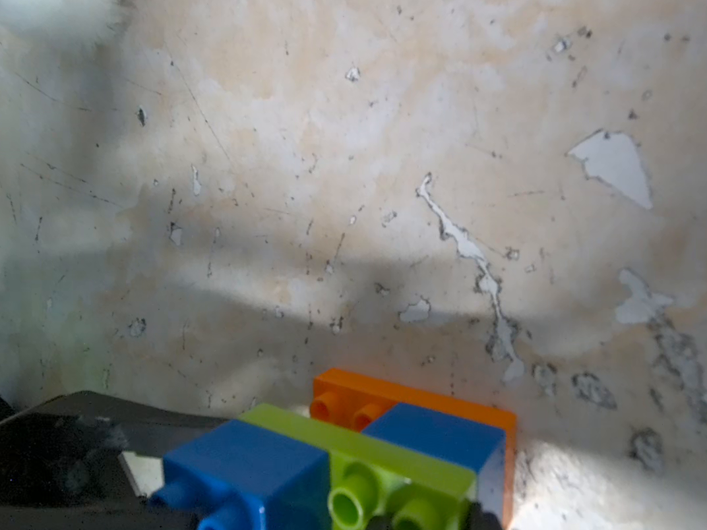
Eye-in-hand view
Find out if the lime green brick located at [403, 483] is farther than 0.07 m from the camera
Reply YES or NO.
YES

Which of the spot at [593, 254] and the spot at [96, 147] is the camera farther from?
the spot at [96, 147]

Quick one: depth of the spot at [163, 523] (m)?
0.095 m

Please report the distance between the lens and the spot at [301, 84]. (Unit: m)
0.125 m

Is the spot at [290, 355] or is the spot at [664, 66] the farther one from the camera?
the spot at [290, 355]

